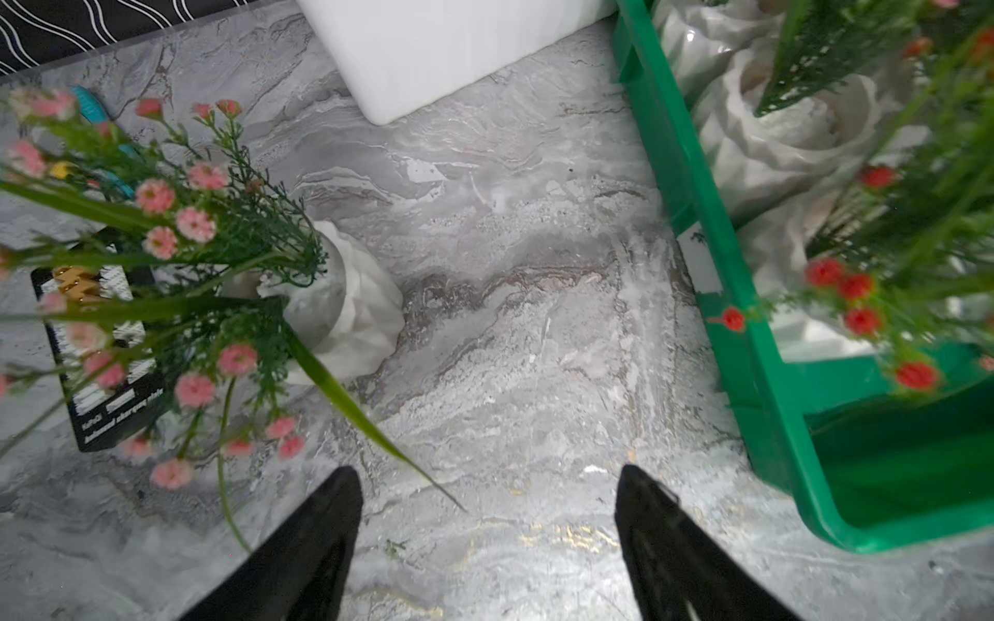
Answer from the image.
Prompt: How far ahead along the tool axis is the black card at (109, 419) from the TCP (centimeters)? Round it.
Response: 11

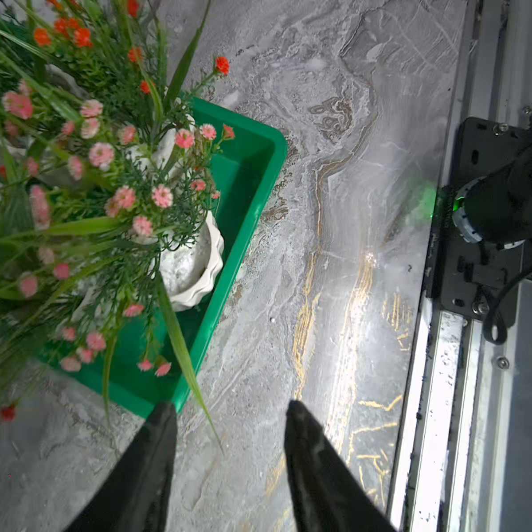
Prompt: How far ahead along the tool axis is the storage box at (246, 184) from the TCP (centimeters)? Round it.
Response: 25

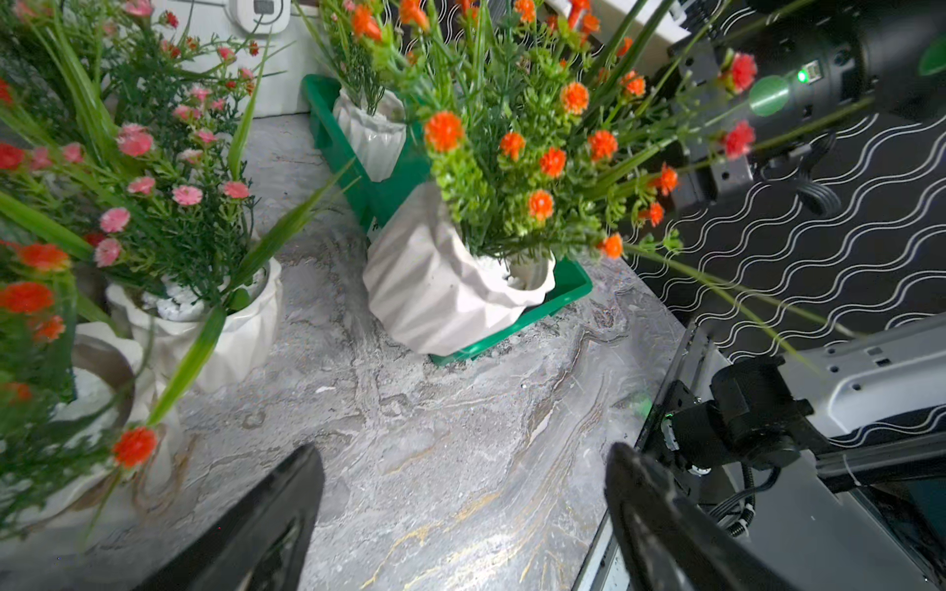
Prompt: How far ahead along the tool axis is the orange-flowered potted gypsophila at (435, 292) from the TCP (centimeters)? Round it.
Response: 9

